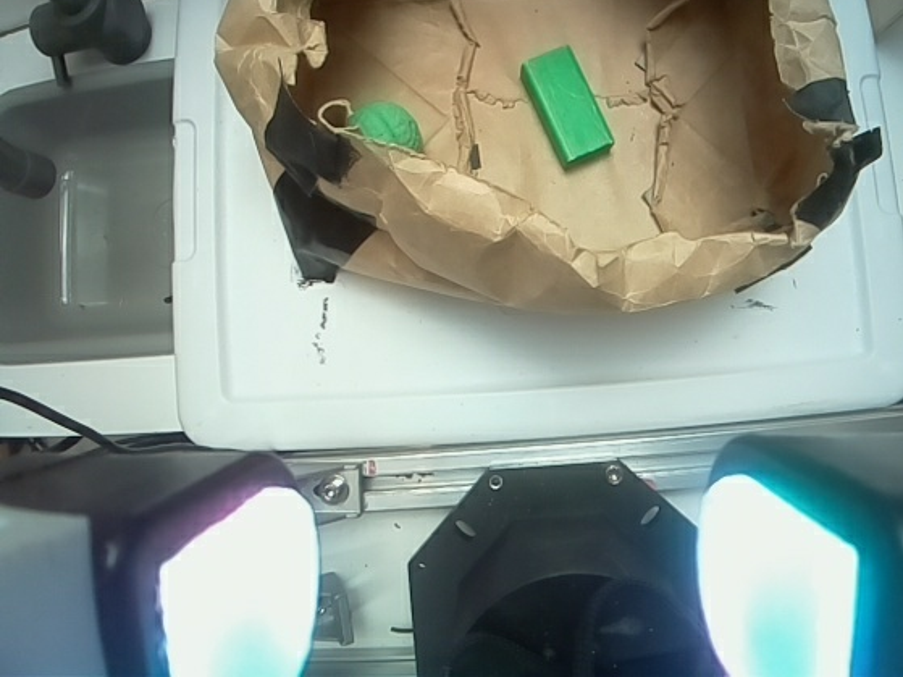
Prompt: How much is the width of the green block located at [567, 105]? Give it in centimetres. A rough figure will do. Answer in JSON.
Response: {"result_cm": 3}

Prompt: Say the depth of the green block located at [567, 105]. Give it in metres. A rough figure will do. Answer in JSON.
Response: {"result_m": 0.29}

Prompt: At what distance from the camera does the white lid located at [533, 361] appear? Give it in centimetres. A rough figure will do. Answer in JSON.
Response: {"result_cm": 29}

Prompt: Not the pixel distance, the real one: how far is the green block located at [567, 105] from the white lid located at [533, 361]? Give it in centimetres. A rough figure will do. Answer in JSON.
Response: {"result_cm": 14}

